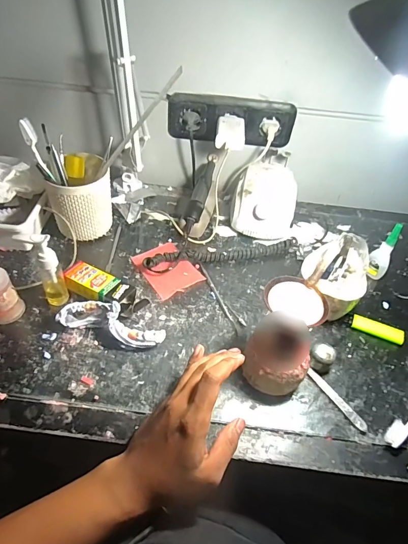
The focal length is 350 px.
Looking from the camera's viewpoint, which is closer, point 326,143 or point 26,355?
point 26,355

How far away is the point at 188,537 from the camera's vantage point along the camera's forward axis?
1.065 feet

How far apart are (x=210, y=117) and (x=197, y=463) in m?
0.533

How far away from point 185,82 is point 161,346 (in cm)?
43.5

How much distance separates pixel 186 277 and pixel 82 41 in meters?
0.407

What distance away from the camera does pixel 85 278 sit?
487 mm

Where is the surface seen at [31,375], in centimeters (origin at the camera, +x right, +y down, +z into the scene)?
(-20.3, 12.2, 41.3)

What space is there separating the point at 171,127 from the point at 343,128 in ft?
1.040

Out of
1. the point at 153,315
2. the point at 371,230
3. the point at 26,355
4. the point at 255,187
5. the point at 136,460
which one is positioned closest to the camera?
the point at 136,460

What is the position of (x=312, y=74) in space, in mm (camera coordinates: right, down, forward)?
(172, -314, 567)

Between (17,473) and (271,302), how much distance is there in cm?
39.6

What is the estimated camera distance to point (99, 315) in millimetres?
451

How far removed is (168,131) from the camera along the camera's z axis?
652 millimetres

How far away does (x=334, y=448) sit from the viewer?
0.394 meters

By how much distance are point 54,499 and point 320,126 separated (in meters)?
0.684

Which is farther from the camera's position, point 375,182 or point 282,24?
point 375,182

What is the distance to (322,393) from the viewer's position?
1.422 feet

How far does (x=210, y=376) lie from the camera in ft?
1.121

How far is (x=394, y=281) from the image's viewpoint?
577 millimetres

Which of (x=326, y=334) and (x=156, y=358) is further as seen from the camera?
(x=326, y=334)

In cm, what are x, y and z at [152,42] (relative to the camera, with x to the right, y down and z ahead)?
(-7.5, -33.5, 51.3)

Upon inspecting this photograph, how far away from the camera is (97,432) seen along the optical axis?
0.380 meters

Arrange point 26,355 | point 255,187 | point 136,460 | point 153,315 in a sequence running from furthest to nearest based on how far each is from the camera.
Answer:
1. point 255,187
2. point 153,315
3. point 26,355
4. point 136,460
